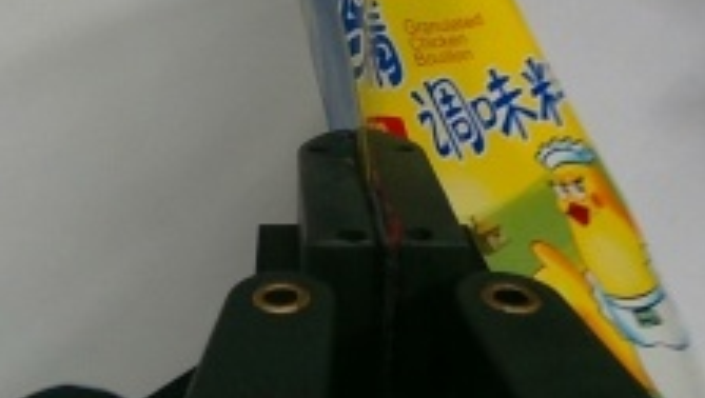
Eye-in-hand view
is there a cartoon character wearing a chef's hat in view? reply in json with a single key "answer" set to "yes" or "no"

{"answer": "yes"}

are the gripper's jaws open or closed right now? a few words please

closed, or nearly so

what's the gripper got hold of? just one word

packet

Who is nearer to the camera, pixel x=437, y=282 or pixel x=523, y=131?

Pixel x=437, y=282.

